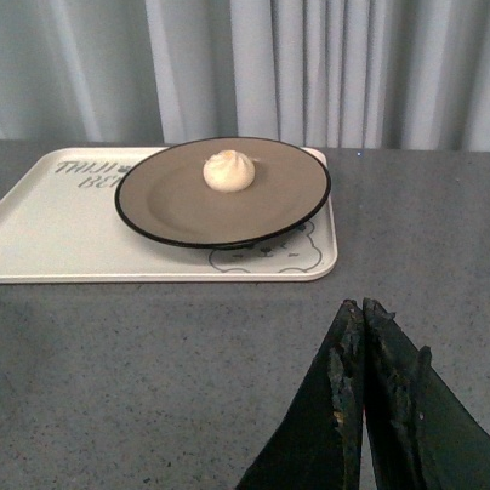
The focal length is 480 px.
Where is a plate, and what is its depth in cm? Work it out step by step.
Position in the image: (165, 199)
Edges: (115, 192), (329, 192)
Size in pixels = 329 - 115 = 214 px
Actual size: about 22.4 cm
Depth = focal length * actual size / size in pixels = 480 * 22.4 / 214 = 50.2 cm
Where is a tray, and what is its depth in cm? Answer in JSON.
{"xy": [57, 229], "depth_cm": 52.5}
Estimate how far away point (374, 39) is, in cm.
62.5
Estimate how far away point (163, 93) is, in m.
0.670
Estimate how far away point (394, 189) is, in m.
0.616
